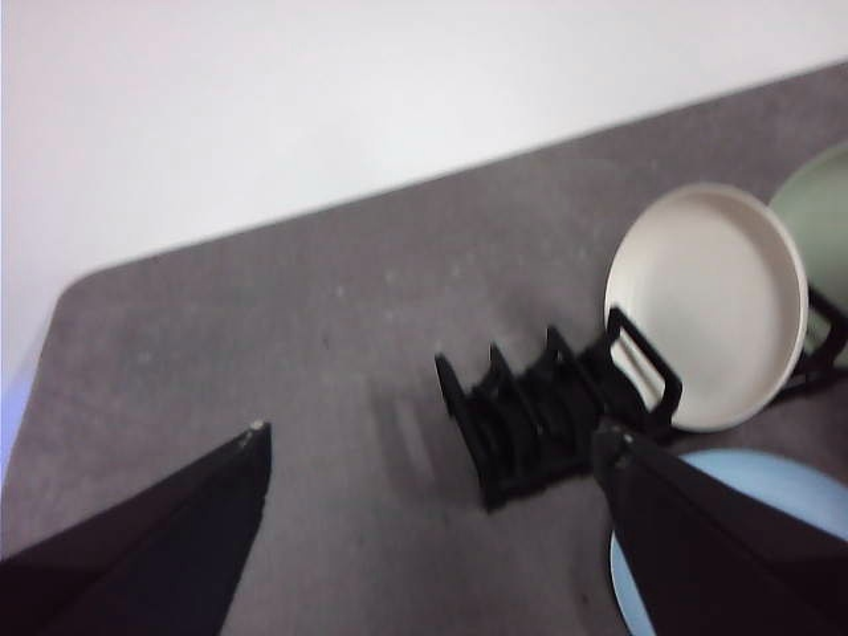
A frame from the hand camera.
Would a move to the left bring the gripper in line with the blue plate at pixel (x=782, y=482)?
No

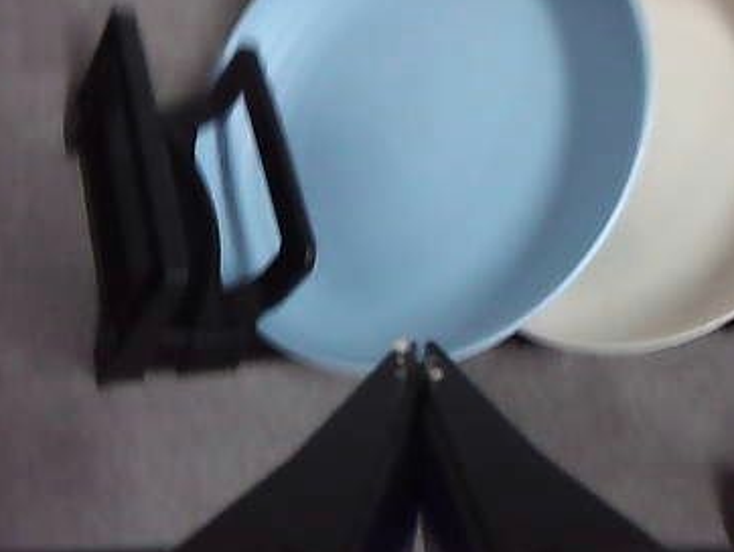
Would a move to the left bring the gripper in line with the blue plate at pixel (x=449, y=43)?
No

